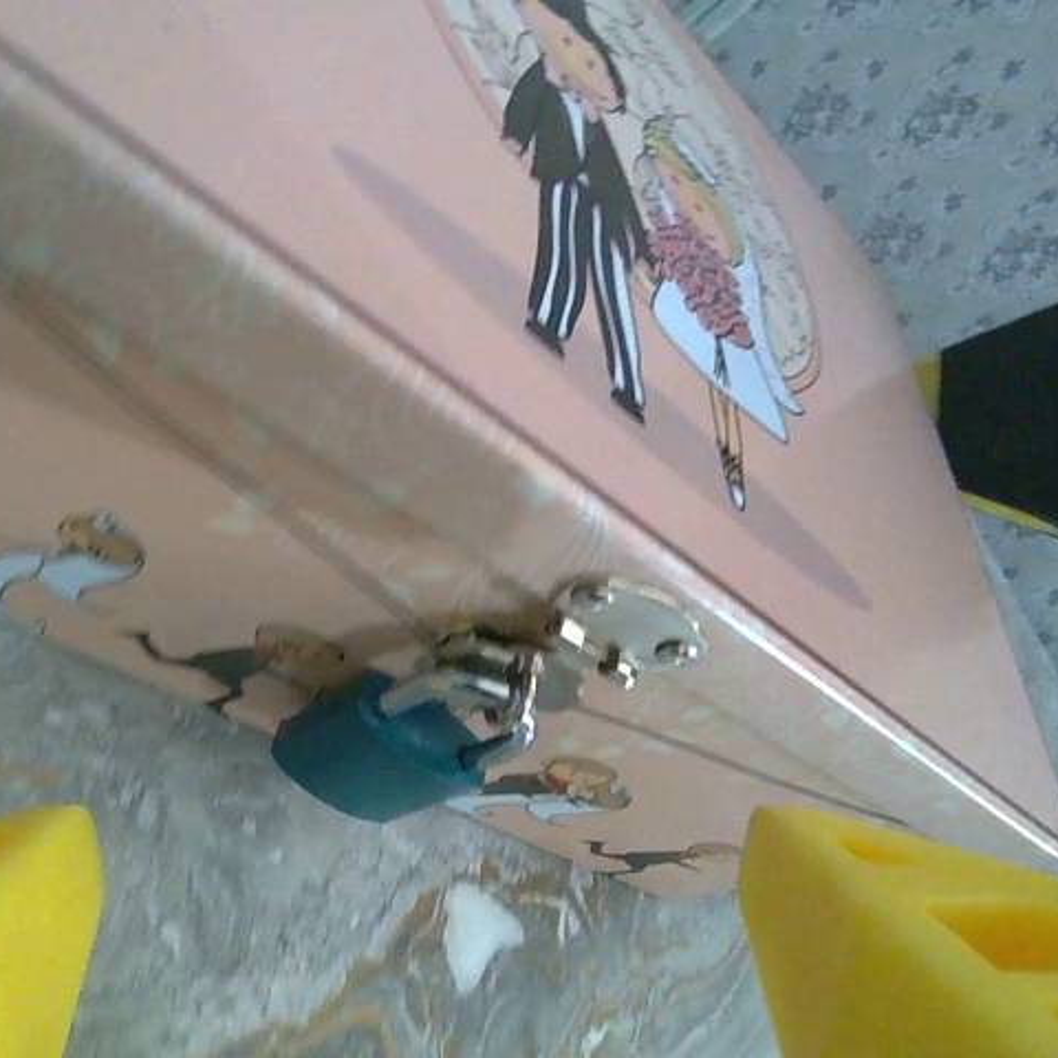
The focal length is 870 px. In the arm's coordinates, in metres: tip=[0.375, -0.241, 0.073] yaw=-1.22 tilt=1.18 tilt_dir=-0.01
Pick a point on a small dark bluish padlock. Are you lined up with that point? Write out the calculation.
Small dark bluish padlock: at (384, 748)
Where the gripper would land, going straight down: (172, 926)
Offset right in the image ≈ 0.011 m
Offset up in the image ≈ 0.019 m
Image right, in the arm's axes = (cos(yaw), sin(yaw)) = (cos(-1.22), sin(-1.22)) = (0.344, -0.939)
Image up, in the arm's axes = (-sin(yaw), cos(yaw)) = (0.939, 0.344)
Move = offset right × image right + offset up × image up = 0.011 × (0.344, -0.939) + 0.019 × (0.939, 0.344) = (0.022, -0.004) m
Goal = tip + move = (0.375, -0.241) + (0.022, -0.004) = (0.397, -0.245) m
Length of the move = √(0.022² + (-0.004)²) = 0.022 m
Lined up (within 0.02 m)? 0.022 ≥ 0.02, so no
